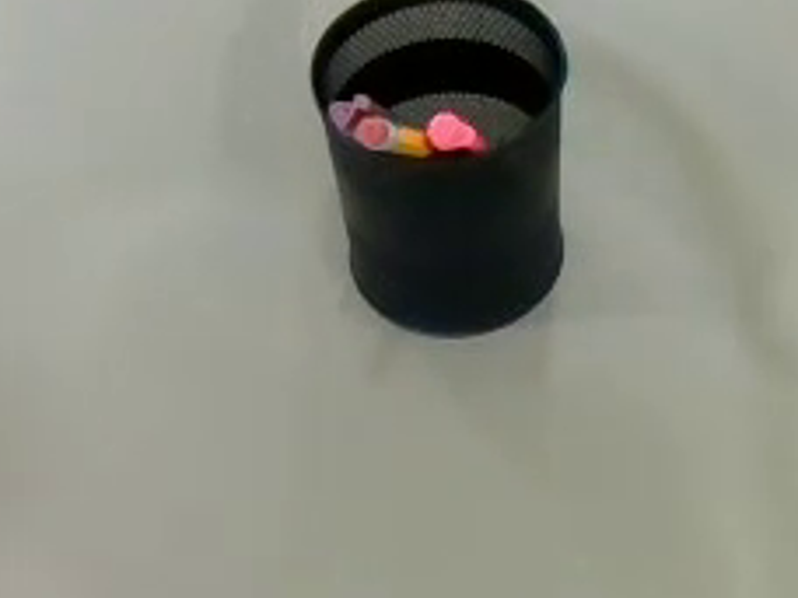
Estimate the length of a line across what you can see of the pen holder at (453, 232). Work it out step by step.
True span ≈ 7.2 cm
Edges: (334, 157), (558, 157)
Span in pixels = 558 - 334 = 224 px
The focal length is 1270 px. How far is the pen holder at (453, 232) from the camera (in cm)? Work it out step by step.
Distance from the camera = focal length · true span / span in pixels = 1270 · 7.2 / 224 = 40.8 cm
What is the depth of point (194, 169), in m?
0.506
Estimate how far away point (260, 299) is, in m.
0.475
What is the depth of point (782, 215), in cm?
48.5
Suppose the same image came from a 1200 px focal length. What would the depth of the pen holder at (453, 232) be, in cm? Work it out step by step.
Distance from the camera = focal length · true span / span in pixels = 1200 · 7.2 / 224 = 38.6 cm
